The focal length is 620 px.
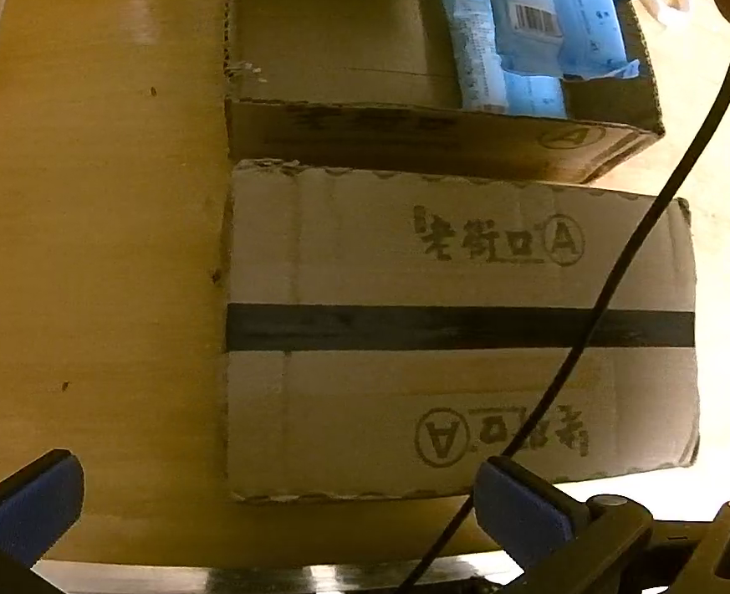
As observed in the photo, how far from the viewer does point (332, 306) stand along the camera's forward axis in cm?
23.5

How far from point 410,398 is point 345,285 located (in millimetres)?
50

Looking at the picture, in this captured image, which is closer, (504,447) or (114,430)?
(504,447)

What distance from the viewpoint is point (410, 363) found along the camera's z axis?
23.8 centimetres

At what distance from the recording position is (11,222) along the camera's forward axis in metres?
0.289

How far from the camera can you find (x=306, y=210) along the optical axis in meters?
0.239

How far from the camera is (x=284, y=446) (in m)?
0.221

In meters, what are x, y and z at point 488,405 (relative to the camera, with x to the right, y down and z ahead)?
(0.050, 0.043, 0.244)

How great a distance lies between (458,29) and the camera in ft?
1.131

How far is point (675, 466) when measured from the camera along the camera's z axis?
0.864 ft

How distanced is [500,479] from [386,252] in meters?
0.133

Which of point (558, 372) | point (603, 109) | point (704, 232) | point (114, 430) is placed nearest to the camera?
point (558, 372)

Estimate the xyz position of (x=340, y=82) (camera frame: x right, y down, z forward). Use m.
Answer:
(-0.012, -0.122, 0.340)

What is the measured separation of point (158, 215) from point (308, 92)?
10.8cm

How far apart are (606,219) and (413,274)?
0.101 metres

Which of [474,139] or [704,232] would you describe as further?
[704,232]

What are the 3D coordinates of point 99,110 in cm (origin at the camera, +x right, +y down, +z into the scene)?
(-14.4, -10.5, 31.0)

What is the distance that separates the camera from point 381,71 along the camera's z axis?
0.348 meters

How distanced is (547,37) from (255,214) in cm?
14.7

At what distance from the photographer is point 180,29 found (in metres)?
0.328

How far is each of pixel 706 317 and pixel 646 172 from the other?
10.6 centimetres

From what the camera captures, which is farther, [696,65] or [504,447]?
[696,65]

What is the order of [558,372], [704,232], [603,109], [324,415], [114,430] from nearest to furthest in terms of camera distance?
1. [324,415]
2. [558,372]
3. [114,430]
4. [603,109]
5. [704,232]
